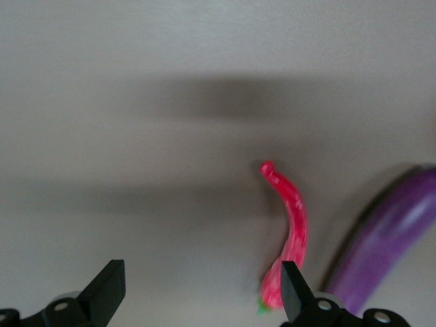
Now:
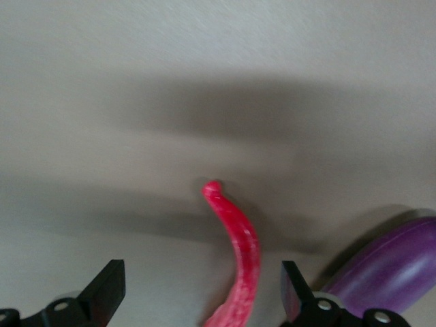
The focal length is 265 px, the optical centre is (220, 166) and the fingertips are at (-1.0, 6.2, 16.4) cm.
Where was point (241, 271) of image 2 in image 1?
[293, 227]
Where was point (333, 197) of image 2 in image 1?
[357, 161]
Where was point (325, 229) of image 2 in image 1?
[354, 186]
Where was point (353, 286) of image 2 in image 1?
[380, 226]
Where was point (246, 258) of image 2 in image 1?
[297, 217]
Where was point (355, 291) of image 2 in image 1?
[382, 228]
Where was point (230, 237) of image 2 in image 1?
[284, 203]
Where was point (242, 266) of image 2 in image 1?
[294, 223]
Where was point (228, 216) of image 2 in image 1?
[281, 187]
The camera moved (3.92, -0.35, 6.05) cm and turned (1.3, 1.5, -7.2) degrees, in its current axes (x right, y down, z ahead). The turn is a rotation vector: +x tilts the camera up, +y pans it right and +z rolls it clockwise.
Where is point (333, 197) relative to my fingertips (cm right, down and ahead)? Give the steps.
Match in image 1: (357, 161)
Lens distortion: small, but the shift is too small to rely on once the turn is undone
Depth ≈ 17.2 cm
Right of the camera = (x − centre x) × depth ÷ focal length = (333 − 220) × 17.2 ÷ 265 = 7.3 cm
Down from the camera = (y − centre y) × depth ÷ focal length = (197 − 166) × 17.2 ÷ 265 = 2.0 cm
Offset = (right, down, depth) − fingertips = (7.3, 2.0, 17.2) − (-1.0, 6.2, 16.4) = (8.3, -4.2, 0.8) cm
Would the fingertips close on that exact spot? no
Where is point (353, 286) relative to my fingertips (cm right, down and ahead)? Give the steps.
Match in image 1: (380, 226)
Lens distortion: small
Corrected for the turn = (380, 226) rotated by (-1.3, -1.5, 7.2) degrees = (363, 250)
Disparity in y = 250 − 286 = -36 px
Pixels from centre = 250 − 166 = 84 px
Depth = (focal length × move down − pixels from centre × move ahead) ÷ disparity = (265 × (-0.35) − 84 × 6.05) ÷ (-36) = (-92.75 − 508.2) ÷ (-36) = -600.95 ÷ (-36) = 16.7 cm
Right of the camera ≈ 8.5 cm
Down from the camera ≈ 7.7 cm
Offset = (right, down, depth) − fingertips = (8.5, 7.7, 16.7) − (-1.0, 6.2, 16.4) = (9.5, 1.5, 0.3) cm
Would the fingertips close on that exact spot? no
